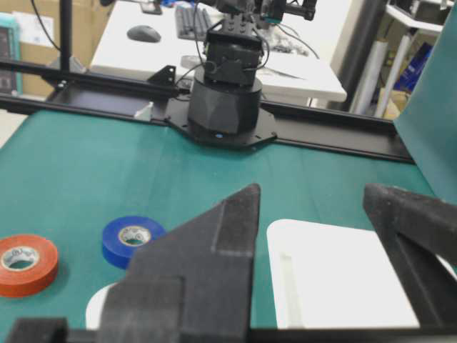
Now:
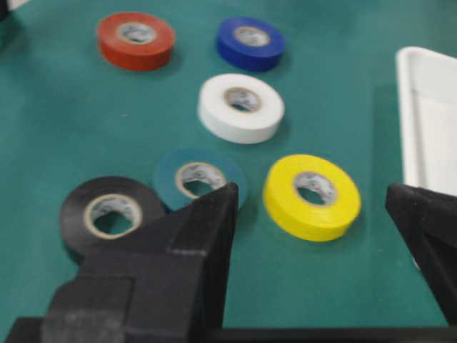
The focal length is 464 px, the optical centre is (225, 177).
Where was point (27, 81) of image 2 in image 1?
out of view
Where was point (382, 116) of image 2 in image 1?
[261, 292]
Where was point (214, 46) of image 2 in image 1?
[97, 252]
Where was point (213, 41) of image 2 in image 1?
[95, 246]
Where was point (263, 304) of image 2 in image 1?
out of view
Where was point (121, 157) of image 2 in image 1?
out of view
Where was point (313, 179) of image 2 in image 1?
out of view
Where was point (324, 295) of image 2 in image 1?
out of view
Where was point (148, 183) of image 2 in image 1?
out of view
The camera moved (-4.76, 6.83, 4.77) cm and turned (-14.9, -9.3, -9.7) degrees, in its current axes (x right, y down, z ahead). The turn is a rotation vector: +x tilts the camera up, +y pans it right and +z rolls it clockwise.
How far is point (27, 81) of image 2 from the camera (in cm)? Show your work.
Match in image 1: out of view, so can't triangulate
Depth by eye ≈ 41.0 cm
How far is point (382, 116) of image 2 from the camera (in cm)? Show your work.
Match in image 1: (261, 292)
Lens distortion: small
With the camera's turn undone = (261, 292) rotated by (14.9, 9.3, 9.7) degrees = (326, 181)
Disparity in y = 181 - 116 = 65 px
Pixels from centre = 181 - 177 = 4 px
Depth = (focal length * move down - pixels from centre * move ahead) / disparity = (464 * 6.83 - 4 * 4.77) / 65 = (3169.12 - 19.08) / 65 = 3150.04 / 65 = 48.5 cm
